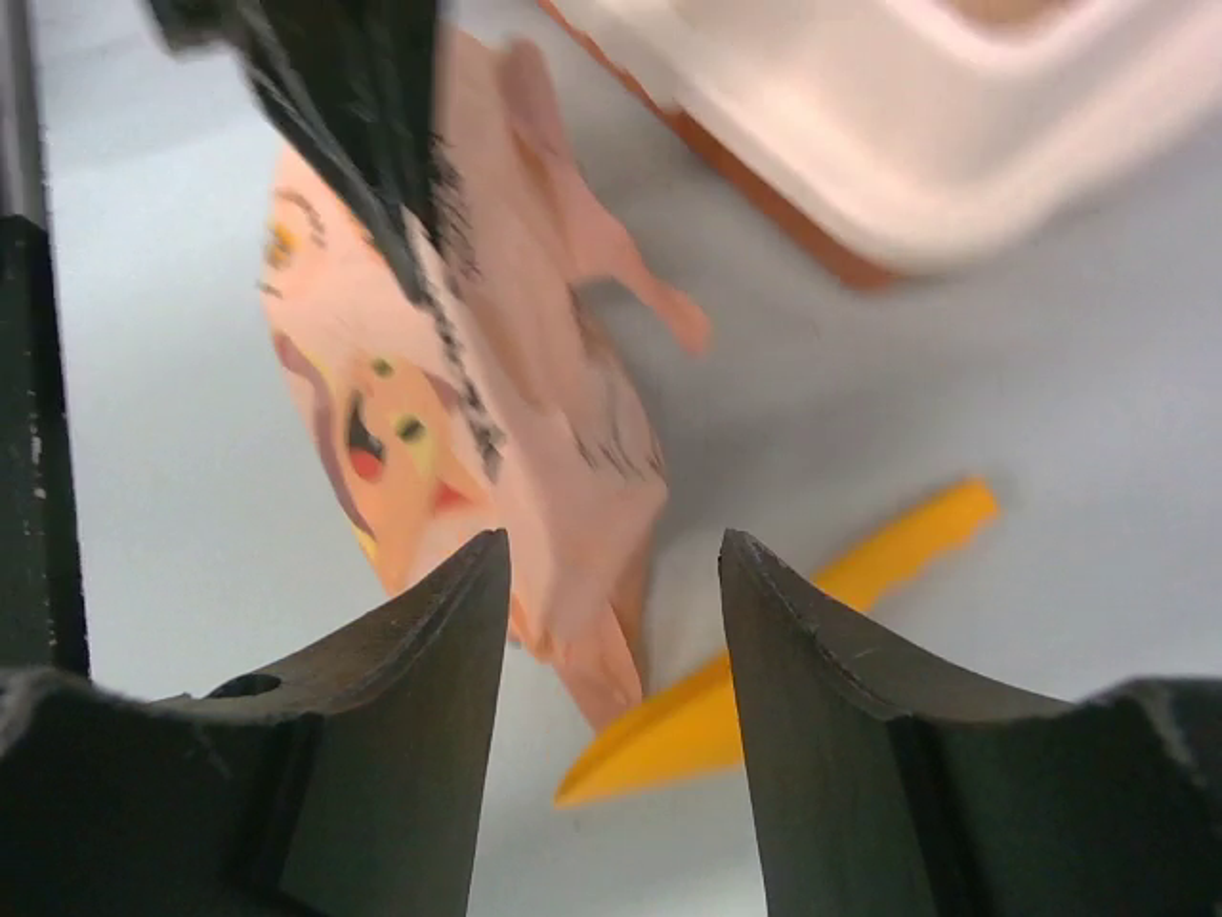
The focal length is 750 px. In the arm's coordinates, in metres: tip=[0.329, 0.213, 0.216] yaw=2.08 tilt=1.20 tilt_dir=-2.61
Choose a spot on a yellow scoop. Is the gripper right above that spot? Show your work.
Yellow scoop: at (680, 736)
Spot straight below the gripper: (638, 635)
Offset right in the image ≈ 0.016 m
Offset up in the image ≈ -0.042 m
Image right, in the arm's axes = (cos(yaw), sin(yaw)) = (cos(2.08), sin(2.08)) = (-0.487, 0.873)
Image up, in the arm's axes = (-sin(yaw), cos(yaw)) = (-0.873, -0.487)
Move = offset right × image right + offset up × image up = 0.016 × (-0.487, 0.873) + (-0.042) × (-0.873, -0.487) = (0.029, 0.034) m
Target = tip + move = (0.329, 0.213) + (0.029, 0.034) = (0.358, 0.247) m
Distance to move = √(0.029² + 0.034²) = 0.045 m
Lined up (within 0.02 m)? 0.045 ≥ 0.02, so no
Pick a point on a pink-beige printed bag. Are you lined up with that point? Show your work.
Pink-beige printed bag: at (468, 415)
Spot straight below the gripper: (638, 635)
Offset right in the image ≈ -0.042 m
Offset up in the image ≈ 0.045 m
Image right, in the arm's axes = (cos(yaw), sin(yaw)) = (cos(2.08), sin(2.08)) = (-0.487, 0.873)
Image up, in the arm's axes = (-sin(yaw), cos(yaw)) = (-0.873, -0.487)
Move = offset right × image right + offset up × image up = -0.042 × (-0.487, 0.873) + 0.045 × (-0.873, -0.487) = (-0.019, -0.059) m
Target = tip + move = (0.329, 0.213) + (-0.019, -0.059) = (0.310, 0.154) m
Distance to move = √((-0.019)² + (-0.059)²) = 0.062 m
Lined up (within 0.02 m)? 0.062 ≥ 0.02, so no
